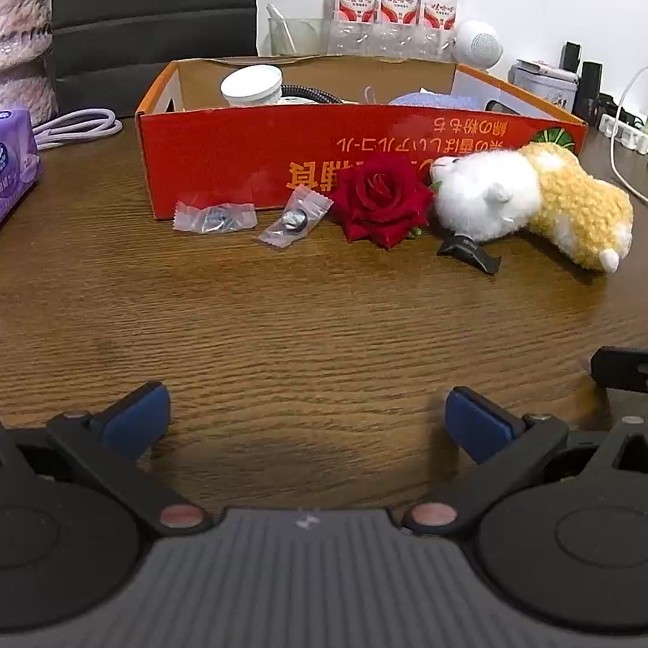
To get the red rose over to the red cardboard box @ (234, 149), would it have to go right or left in the image?

Left.

In the image, to move the small black clip to the red cardboard box @ (234, 149), is the direction down or up?

Up.

Is the red rose thinner than 30 mm across?

No.

